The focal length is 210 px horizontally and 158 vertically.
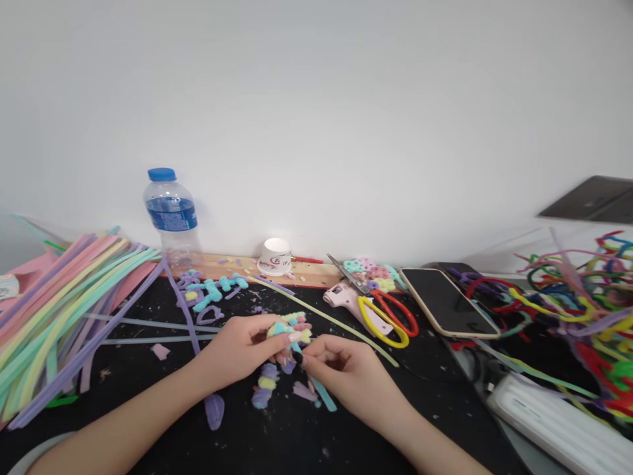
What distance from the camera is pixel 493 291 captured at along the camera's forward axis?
1.373ft

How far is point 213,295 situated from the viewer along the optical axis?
0.997 feet

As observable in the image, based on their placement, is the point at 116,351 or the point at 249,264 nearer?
the point at 116,351

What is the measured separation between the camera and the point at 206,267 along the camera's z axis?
0.37 m

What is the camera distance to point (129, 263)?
0.989ft

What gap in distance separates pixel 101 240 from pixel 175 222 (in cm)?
17.5

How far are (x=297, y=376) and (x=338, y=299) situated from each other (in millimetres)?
146

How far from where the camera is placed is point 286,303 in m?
0.34

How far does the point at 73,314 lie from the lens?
20.9 centimetres

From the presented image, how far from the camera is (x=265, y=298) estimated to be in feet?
1.11

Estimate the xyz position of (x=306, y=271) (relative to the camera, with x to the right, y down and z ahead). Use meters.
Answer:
(-0.023, 0.091, 0.423)

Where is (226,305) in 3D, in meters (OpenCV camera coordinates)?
(-0.141, 0.144, 0.307)

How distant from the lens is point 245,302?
0.32 metres

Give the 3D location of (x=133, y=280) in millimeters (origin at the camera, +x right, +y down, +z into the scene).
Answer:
(-308, 96, 302)

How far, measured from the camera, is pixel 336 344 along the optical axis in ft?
0.75

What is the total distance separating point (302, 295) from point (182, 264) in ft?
0.78

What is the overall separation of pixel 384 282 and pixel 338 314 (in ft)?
0.40

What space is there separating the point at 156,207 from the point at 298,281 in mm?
293

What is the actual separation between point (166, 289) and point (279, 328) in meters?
0.22

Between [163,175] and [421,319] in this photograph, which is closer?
[163,175]
